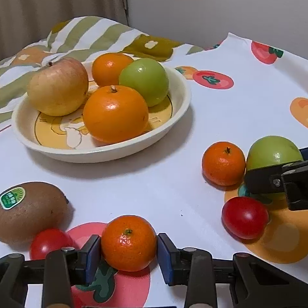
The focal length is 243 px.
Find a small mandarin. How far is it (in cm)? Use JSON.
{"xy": [129, 242], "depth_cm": 13.5}
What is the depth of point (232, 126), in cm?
24.7
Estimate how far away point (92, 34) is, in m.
0.885
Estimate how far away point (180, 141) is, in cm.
23.7
